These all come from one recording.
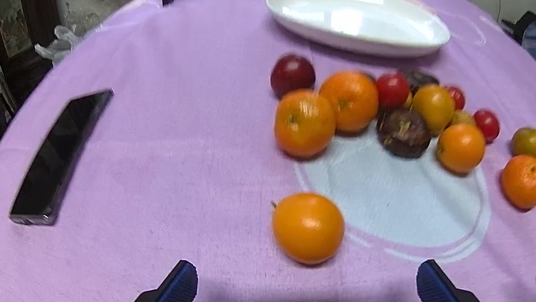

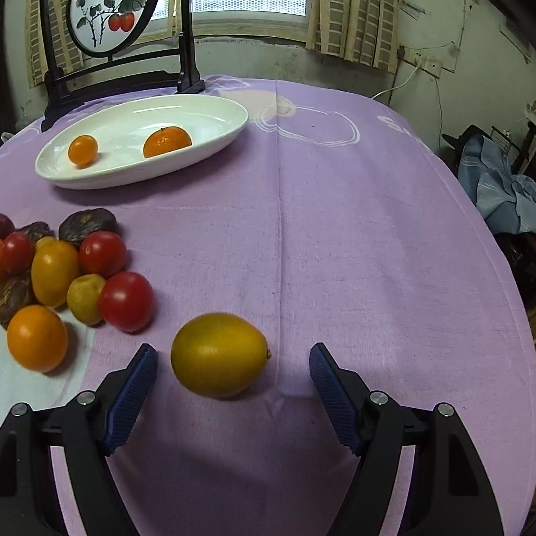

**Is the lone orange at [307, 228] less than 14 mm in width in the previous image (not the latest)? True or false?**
false

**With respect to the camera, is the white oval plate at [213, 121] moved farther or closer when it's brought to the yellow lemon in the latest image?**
closer

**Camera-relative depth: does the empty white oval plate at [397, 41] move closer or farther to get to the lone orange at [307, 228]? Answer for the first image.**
closer

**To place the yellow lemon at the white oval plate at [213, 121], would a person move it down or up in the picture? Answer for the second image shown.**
up

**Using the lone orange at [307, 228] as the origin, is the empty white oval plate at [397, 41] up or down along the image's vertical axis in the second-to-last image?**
up

